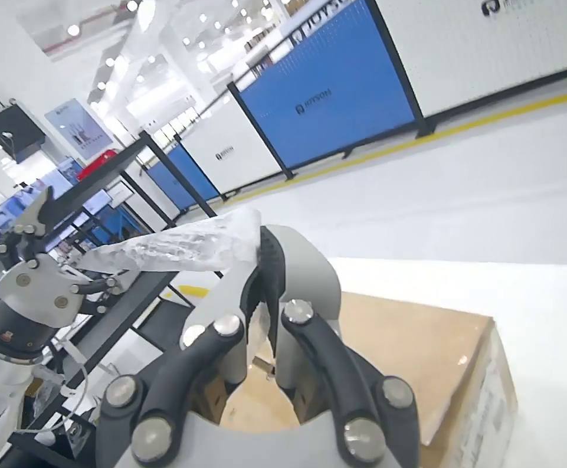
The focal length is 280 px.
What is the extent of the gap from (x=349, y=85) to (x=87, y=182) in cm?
205.0

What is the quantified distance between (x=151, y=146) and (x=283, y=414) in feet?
2.660

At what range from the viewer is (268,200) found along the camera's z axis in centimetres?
280.7

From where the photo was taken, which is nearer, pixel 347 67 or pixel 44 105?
pixel 347 67

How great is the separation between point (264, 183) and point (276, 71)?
49.51 inches

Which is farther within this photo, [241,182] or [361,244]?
[241,182]

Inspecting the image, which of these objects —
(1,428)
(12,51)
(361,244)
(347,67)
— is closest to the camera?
(1,428)

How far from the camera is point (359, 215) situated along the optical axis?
5.745 feet

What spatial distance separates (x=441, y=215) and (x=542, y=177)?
430mm

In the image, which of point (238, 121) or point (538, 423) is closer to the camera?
point (538, 423)

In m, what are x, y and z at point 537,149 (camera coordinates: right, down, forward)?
(1.218, -0.401, 1.353)

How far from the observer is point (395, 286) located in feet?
1.679

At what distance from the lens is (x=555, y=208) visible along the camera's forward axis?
42.12 inches

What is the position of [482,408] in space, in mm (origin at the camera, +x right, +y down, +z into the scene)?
(148, 132, 212)

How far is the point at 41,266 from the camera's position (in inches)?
10.53

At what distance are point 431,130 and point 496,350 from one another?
223.3cm

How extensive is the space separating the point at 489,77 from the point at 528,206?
3.638 ft

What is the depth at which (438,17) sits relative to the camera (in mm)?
1682

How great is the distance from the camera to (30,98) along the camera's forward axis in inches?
117.88

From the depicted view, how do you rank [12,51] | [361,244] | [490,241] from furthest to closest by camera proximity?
[12,51]
[361,244]
[490,241]

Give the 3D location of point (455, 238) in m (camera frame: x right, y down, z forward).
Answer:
(0.724, 0.030, 1.230)

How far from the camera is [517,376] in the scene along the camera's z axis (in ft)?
1.050

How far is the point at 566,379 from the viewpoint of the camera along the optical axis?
29.1 cm
